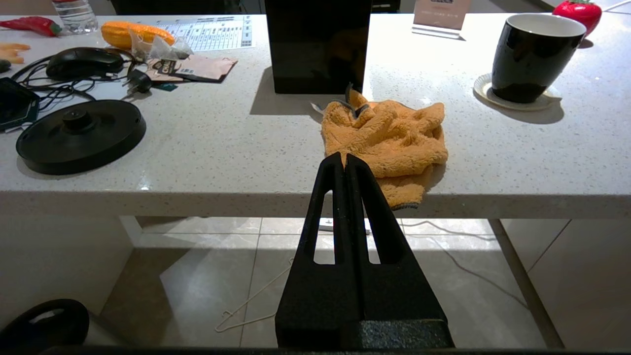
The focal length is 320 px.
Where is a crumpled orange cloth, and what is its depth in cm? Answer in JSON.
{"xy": [389, 143], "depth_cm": 37.1}
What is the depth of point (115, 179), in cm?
35.0
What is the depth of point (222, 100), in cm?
47.6
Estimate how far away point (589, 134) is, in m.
0.404
